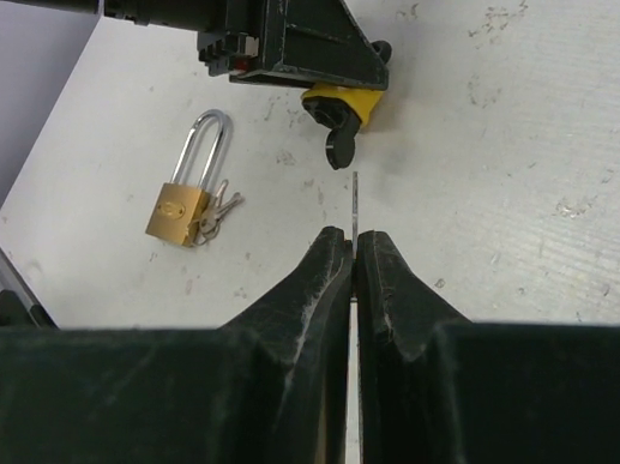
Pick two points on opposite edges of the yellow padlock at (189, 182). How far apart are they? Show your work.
True size: about 11.7 cm
Edge pixels: (168, 241), (216, 110)
Size in the image = sqrt((216 - 168)^2 + (241 - 110)^2) = 140 px
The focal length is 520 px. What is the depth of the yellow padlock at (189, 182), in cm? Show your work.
Depth = focal length * true size / size in the image = 520 * 11.7 / 140 = 43.5 cm
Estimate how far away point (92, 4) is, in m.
0.250
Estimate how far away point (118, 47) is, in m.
0.623
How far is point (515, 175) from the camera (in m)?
0.271
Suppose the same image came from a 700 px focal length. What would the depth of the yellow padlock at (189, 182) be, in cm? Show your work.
Depth = focal length * true size / size in the image = 700 * 11.7 / 140 = 58.5 cm
